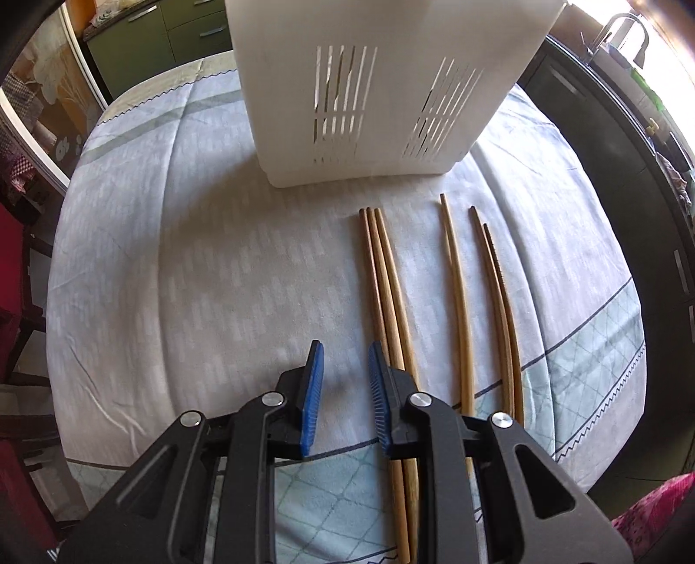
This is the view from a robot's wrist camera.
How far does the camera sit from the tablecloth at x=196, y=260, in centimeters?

14.0 cm

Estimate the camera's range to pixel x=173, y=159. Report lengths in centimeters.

16.0 cm

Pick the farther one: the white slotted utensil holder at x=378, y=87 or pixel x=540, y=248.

pixel x=540, y=248

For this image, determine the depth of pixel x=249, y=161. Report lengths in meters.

0.163 m

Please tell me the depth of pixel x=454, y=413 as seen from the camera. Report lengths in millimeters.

69 mm

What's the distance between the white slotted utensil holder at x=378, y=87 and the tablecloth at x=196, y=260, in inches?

5.3 in

